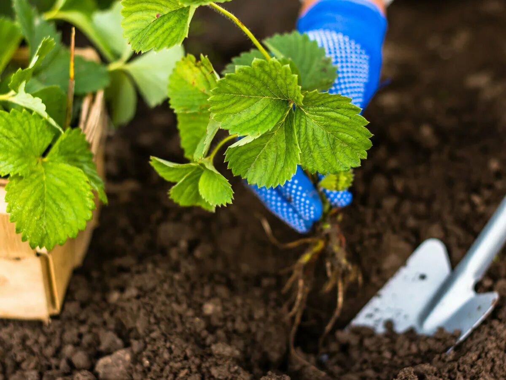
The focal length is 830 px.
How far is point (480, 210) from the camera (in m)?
0.795
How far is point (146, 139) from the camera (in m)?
0.897
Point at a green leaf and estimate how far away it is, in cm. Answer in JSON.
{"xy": [192, 99], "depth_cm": 63.1}
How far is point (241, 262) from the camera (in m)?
0.786
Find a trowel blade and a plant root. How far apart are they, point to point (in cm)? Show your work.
Trowel blade: pixel (407, 290), depth ≈ 74.9 cm
Plant root: pixel (306, 276), depth ≈ 74.7 cm
Offset in the image plane ≈ 9.2 cm
Depth offset = 74.9 - 74.7 = 0.2 cm
Total distance = sqrt(offset in the image plane^2 + depth offset^2) = sqrt(9.2^2 + 0.2^2) = 9.2 cm
